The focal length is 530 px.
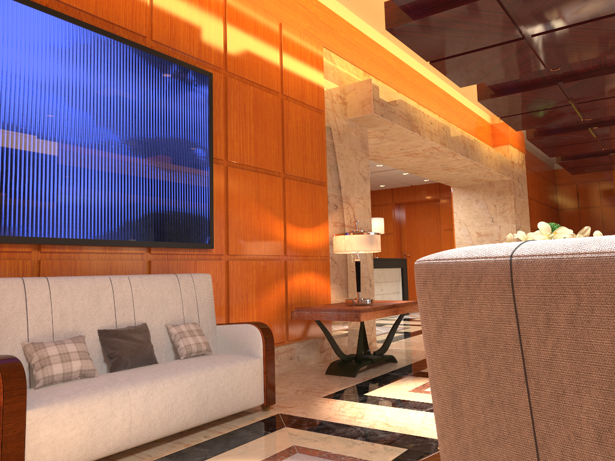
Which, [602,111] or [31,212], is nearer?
[31,212]

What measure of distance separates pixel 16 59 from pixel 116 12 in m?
0.91

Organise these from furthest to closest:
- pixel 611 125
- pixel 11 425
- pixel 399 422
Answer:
pixel 611 125, pixel 399 422, pixel 11 425

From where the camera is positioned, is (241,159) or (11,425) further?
(241,159)

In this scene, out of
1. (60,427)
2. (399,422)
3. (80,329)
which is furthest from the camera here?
(399,422)

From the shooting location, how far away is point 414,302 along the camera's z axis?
5.36m

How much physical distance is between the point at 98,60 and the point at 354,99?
3.44 metres

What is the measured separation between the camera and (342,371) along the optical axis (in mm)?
4747

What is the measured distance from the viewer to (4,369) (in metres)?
2.27

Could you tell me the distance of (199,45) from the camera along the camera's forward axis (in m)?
4.39

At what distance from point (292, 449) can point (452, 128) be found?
21.6 feet

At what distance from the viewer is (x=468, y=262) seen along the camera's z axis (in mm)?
825

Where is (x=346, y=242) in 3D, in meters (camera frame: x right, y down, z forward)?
(0.35, 0.30, 4.87)

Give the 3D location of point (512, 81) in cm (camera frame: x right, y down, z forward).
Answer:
(273, -171, 709)

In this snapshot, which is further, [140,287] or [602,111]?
[602,111]

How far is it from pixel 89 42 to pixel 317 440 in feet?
9.35

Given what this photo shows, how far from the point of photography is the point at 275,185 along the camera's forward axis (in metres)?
5.05

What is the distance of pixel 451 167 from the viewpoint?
9654 mm

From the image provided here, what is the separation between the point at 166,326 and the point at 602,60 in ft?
19.6

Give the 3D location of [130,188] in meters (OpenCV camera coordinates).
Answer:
(-1.22, -0.14, 3.64)

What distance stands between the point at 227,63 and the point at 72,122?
1697mm

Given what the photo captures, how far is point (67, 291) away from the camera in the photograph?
2982 mm

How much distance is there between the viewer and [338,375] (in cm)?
474
